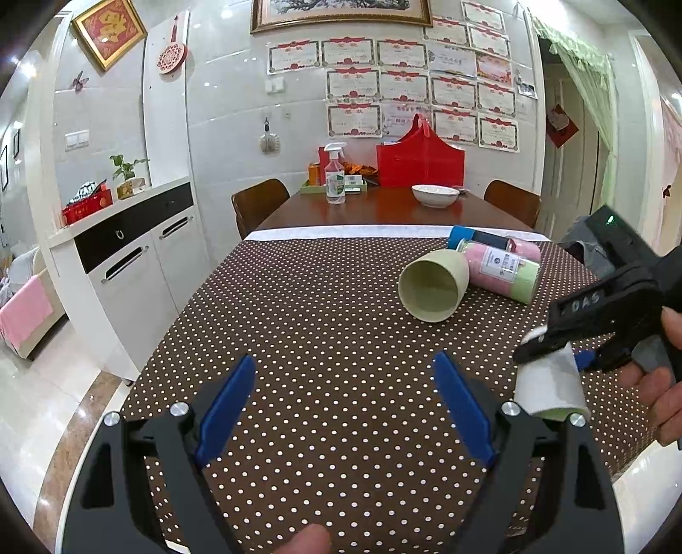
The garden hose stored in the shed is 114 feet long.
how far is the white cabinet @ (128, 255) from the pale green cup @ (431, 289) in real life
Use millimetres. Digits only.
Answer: 1160
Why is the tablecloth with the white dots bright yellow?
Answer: It isn't yellow; the dotted tablecloth is brown.
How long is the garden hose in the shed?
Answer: 114 feet
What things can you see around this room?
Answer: There is a table with a dotted cloth, cups, a bowl, a spray bottle, a red bag, chairs, a white cabinet, a potted plant and certificates on the wall.
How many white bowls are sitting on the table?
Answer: Just one
